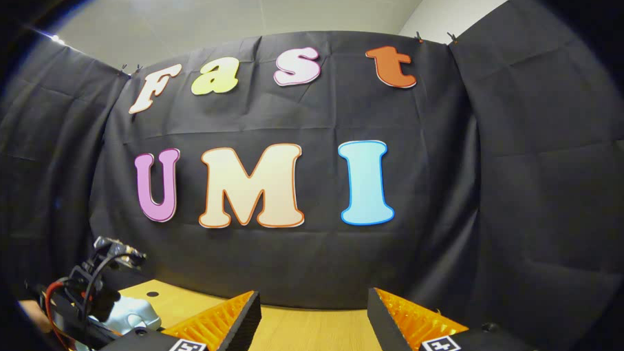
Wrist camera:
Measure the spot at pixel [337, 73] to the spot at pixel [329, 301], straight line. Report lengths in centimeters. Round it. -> My estimate is 98 cm.
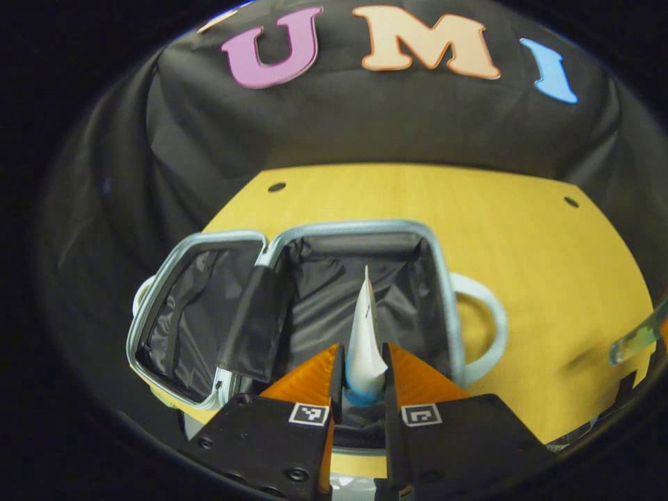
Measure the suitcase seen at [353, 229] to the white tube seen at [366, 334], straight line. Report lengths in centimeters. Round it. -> My estimate is 22 cm.
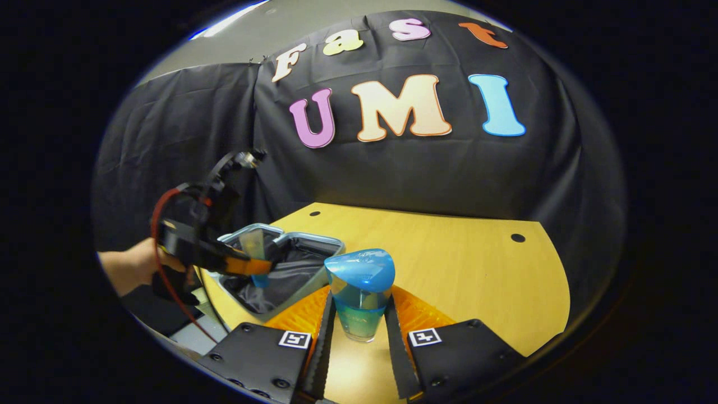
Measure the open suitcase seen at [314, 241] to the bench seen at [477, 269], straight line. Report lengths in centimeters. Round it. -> My estimate is 47 cm.
